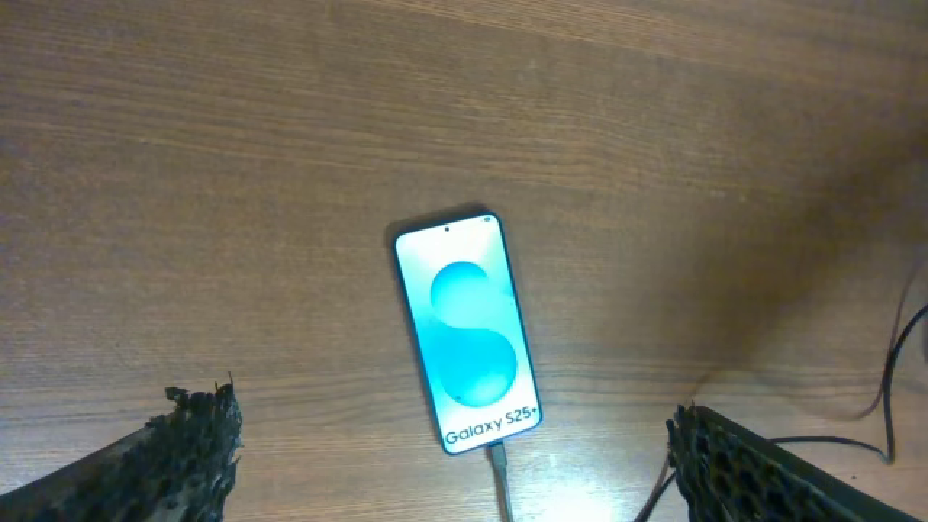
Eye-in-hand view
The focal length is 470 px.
(1) With 30 centimetres more along my pointing direction, would I still be short of the phone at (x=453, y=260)?
A: No B: Yes
Solution: A
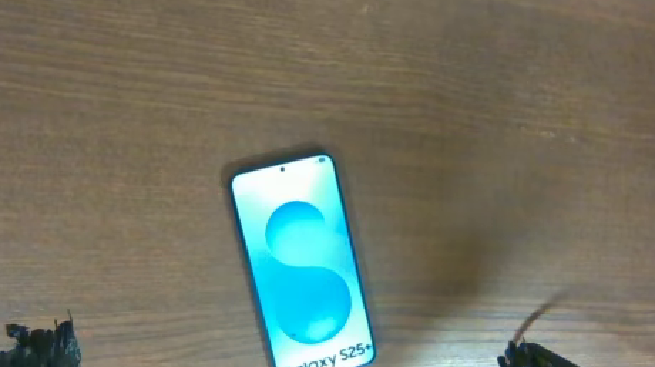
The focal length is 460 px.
(2) With 50 centimetres more along my pointing direction, would I still be short of the phone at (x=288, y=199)?
A: No B: Yes
Solution: A
